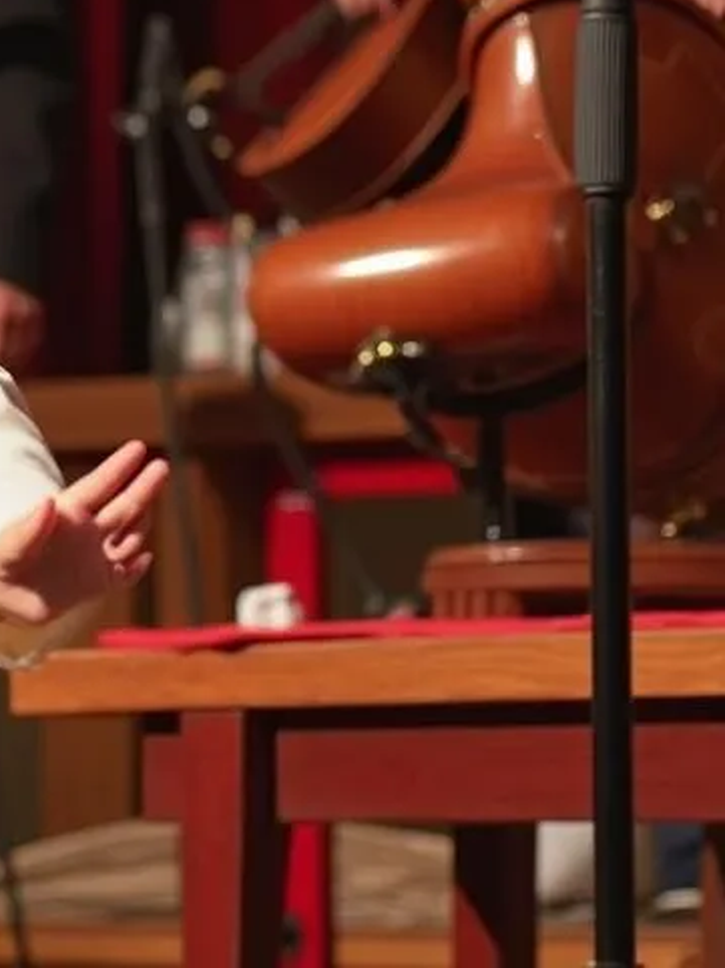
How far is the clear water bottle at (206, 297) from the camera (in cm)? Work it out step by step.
Opposite edges: (202, 221), (202, 373)
Physical size ~ 17.1 cm
Size in pixels = 373 - 221 = 152 px
Focal length ~ 7780 px
Depth = focal length * physical size / size in pixels = 7780 * 17.1 / 152 = 875.2 cm
